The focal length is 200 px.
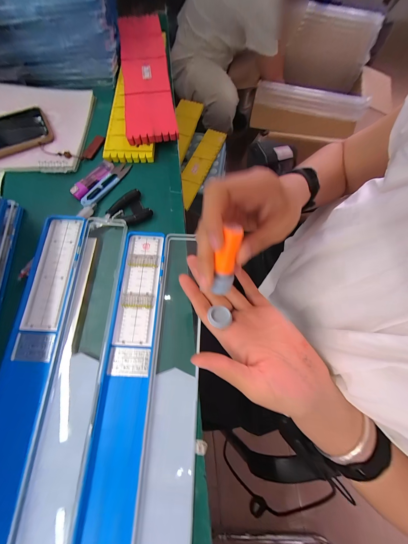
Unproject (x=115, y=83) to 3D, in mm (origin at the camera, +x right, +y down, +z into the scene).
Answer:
(-165, -352, 376)

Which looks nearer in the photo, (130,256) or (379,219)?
(379,219)

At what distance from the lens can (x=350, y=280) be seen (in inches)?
7.66

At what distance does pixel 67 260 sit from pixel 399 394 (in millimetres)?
368

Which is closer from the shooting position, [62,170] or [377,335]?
[377,335]

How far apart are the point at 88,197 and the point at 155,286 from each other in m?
0.17

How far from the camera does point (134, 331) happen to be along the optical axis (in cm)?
24.9

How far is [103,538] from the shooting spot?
0.717 feet

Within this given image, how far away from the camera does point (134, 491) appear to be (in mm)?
255

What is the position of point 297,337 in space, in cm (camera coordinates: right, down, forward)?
(9.6, 6.7, 20.8)

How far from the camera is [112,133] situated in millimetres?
333

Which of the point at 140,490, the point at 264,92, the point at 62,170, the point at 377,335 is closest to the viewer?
the point at 377,335

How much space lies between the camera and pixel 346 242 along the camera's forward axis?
20.3 centimetres

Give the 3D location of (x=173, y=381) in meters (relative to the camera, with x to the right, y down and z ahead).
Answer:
(-0.035, 0.127, 0.232)

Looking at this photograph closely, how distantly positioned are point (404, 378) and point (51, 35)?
65.0 centimetres

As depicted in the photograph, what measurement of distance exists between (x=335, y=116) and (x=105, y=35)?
0.81 metres

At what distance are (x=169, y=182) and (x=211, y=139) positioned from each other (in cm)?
42.6

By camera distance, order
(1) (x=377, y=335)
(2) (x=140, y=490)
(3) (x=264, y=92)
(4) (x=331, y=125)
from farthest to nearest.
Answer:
(4) (x=331, y=125)
(3) (x=264, y=92)
(2) (x=140, y=490)
(1) (x=377, y=335)

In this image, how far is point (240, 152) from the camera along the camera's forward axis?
781 mm

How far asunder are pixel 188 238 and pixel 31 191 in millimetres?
254

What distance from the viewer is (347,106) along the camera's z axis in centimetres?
74.5

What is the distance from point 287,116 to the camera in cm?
77.2

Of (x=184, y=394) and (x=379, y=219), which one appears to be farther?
(x=184, y=394)
